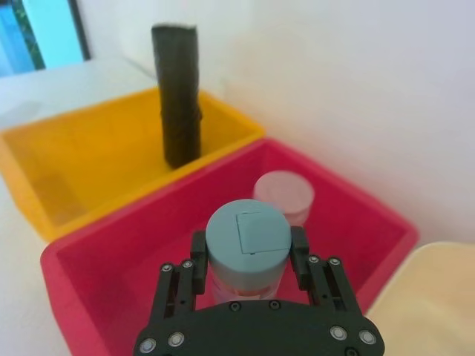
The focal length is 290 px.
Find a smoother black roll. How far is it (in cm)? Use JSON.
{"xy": [175, 42], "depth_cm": 25.9}
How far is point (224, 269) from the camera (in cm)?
15.5
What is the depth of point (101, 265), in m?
0.237
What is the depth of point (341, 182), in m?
0.272
